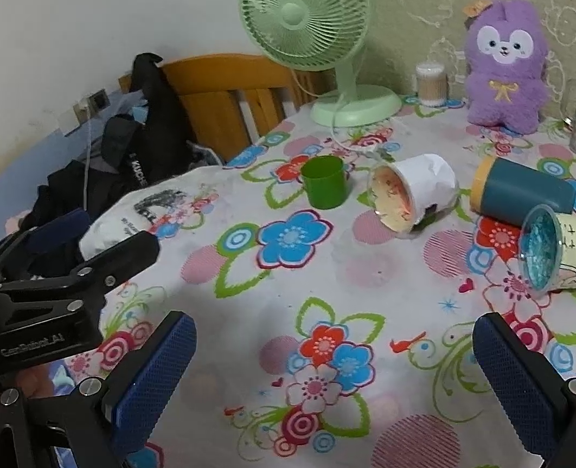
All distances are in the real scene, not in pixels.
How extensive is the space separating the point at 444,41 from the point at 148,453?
71.3cm

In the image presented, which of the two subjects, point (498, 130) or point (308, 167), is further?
point (498, 130)

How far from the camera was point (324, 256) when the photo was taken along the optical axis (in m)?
0.34

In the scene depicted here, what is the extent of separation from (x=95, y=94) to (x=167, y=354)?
1459 mm

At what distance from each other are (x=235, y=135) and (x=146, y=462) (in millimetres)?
908

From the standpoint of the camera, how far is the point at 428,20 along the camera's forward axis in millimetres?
471

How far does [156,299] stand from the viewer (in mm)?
354

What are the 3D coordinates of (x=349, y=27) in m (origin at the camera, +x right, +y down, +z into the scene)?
(0.079, -0.293, 0.403)

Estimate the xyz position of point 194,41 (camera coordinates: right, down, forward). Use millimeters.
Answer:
(-297, -562, 849)

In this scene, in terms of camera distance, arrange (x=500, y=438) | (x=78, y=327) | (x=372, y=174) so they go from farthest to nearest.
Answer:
(x=372, y=174) → (x=500, y=438) → (x=78, y=327)

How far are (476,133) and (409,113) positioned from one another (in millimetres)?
137

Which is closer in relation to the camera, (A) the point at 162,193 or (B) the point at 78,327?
(B) the point at 78,327

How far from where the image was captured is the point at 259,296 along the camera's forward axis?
1.053ft

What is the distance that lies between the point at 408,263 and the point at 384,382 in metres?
0.12

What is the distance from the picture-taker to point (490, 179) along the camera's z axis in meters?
0.28

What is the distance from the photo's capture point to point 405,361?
231mm

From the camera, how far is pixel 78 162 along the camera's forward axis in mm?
1068

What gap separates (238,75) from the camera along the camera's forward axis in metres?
0.79

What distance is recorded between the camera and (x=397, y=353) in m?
0.24

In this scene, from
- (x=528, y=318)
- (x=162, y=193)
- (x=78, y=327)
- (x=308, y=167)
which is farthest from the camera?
(x=162, y=193)

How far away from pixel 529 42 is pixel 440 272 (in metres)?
0.39

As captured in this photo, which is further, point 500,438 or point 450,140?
point 450,140

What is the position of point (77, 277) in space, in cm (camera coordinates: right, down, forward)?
(-9.6, 2.0, 12.9)
